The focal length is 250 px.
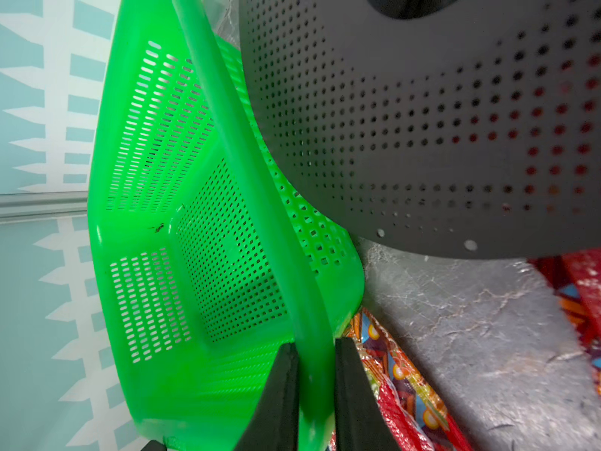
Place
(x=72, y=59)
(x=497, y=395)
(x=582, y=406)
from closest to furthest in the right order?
(x=582, y=406)
(x=497, y=395)
(x=72, y=59)

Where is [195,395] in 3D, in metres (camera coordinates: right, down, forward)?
(-0.093, 0.142, 0.236)

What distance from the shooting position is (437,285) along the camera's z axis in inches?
5.76

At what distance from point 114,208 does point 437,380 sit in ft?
1.210

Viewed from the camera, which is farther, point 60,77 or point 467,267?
point 60,77

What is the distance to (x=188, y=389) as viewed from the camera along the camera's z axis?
0.267 metres

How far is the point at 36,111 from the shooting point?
0.336m

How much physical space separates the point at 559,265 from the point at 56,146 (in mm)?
574

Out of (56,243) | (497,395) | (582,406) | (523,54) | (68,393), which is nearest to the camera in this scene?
(523,54)

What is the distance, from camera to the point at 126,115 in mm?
231

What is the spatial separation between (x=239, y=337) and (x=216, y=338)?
0.050 metres

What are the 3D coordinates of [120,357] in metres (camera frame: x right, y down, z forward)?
(-0.196, 0.134, 0.292)

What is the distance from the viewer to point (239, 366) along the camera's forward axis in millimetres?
238

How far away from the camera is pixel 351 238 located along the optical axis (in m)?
0.181

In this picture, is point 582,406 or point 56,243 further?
point 56,243

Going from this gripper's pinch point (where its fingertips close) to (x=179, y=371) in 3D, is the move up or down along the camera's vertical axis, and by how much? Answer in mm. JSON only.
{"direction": "down", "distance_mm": 105}

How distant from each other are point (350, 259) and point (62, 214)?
594 millimetres

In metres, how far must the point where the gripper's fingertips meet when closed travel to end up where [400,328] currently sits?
0.094

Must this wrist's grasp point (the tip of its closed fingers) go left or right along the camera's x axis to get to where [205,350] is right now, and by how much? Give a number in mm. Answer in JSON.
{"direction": "left", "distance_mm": 122}

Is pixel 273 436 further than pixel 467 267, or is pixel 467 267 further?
pixel 467 267

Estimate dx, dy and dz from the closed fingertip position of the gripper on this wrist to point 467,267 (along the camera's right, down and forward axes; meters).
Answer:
(0.086, -0.027, 0.038)

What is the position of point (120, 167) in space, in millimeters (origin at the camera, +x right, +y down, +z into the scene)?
(-189, -57, 278)

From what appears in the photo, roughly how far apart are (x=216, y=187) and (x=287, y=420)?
259 mm

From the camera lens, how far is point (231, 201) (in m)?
0.273

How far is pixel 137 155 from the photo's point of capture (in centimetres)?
27.1

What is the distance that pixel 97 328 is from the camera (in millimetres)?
482

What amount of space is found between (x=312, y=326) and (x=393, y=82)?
10.0cm
